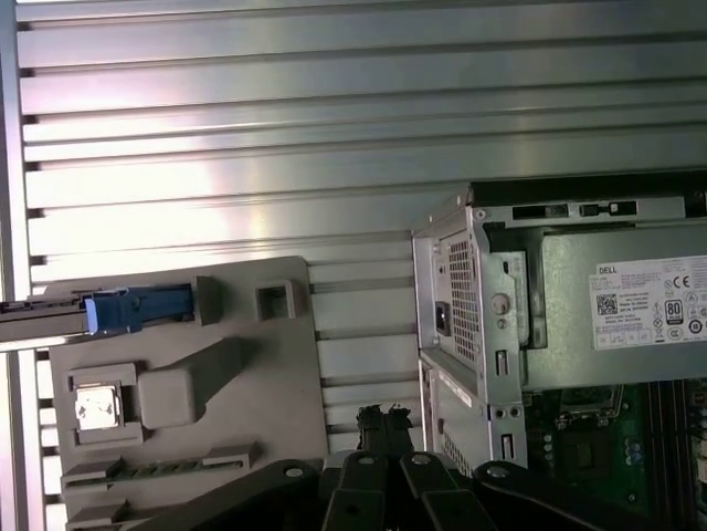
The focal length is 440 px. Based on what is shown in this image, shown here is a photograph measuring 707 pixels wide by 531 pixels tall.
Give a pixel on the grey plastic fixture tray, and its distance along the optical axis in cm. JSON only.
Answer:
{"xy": [277, 377], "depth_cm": 35.9}

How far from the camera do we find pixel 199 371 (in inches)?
9.48

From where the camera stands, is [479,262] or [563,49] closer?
[479,262]

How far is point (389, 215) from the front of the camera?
1.213ft

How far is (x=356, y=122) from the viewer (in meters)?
0.37

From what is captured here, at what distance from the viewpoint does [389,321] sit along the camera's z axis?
36.8 cm

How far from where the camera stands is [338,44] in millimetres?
372

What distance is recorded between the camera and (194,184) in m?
0.37

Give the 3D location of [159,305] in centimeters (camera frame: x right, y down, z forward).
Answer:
(-12.0, 2.2, 26.9)

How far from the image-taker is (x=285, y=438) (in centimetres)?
35.9

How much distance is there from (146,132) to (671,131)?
17.81 inches

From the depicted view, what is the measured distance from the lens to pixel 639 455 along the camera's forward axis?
351 mm

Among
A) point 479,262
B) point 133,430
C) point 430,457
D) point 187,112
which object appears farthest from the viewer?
point 187,112

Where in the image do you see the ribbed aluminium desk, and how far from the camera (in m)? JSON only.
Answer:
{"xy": [333, 133], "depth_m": 0.370}

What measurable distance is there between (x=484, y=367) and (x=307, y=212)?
21.8cm

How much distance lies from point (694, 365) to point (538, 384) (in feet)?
0.26

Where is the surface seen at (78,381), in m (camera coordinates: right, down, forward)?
(-0.219, 0.088, 0.345)

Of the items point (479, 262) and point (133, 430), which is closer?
point (479, 262)

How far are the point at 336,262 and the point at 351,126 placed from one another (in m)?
0.12
